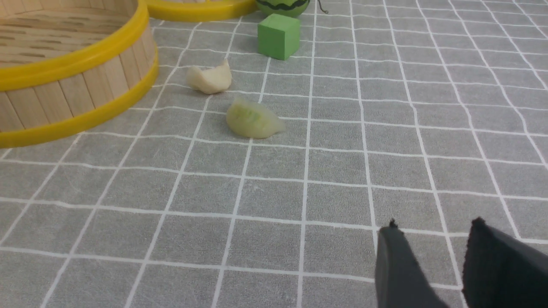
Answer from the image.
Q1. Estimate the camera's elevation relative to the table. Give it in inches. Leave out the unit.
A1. 8.6

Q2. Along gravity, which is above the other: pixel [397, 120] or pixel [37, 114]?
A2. pixel [37, 114]

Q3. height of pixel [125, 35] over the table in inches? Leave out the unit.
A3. 2.5

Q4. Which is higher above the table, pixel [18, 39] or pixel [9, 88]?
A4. pixel [9, 88]

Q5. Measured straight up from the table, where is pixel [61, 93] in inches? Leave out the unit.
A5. 1.6

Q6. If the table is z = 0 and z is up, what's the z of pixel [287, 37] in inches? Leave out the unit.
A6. 1.0

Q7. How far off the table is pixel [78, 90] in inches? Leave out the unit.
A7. 1.5

